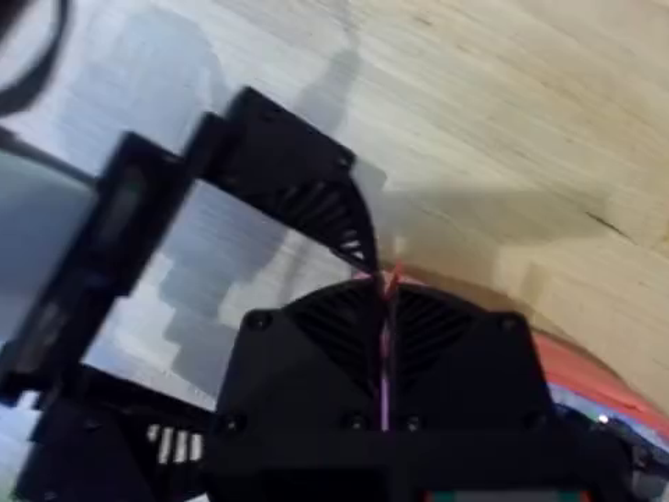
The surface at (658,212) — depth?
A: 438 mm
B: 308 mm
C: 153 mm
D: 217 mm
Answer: B
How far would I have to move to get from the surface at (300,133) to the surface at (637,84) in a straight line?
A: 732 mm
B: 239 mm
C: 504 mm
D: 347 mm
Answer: B
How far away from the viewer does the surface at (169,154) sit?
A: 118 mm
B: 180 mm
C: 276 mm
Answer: B
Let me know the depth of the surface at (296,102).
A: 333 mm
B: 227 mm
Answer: A
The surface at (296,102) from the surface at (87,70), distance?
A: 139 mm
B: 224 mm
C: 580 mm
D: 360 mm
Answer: A
